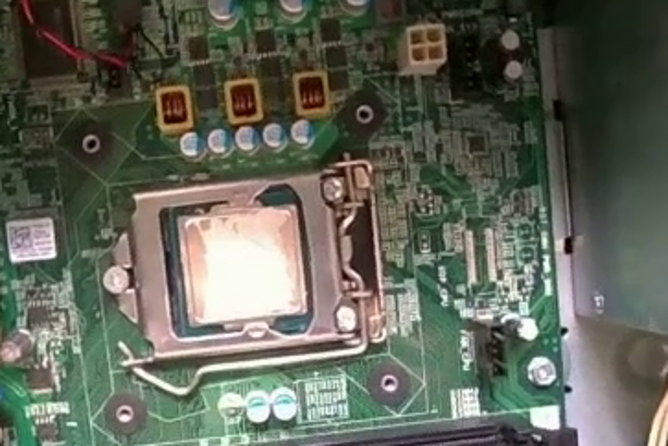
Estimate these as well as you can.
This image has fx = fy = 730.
### How wide must the gripper open to fit around the processor socket @ 262,266? In inches, please.
1.9 in

### Along its longest axis, how long is the processor socket @ 262,266? In inches, please.
3.0 in

### Tell me the distance from the viewpoint to the motherboard @ 135,157. In inches, please.
7.8 in

### the depth at the processor socket @ 262,266? In inches, please.
7.8 in

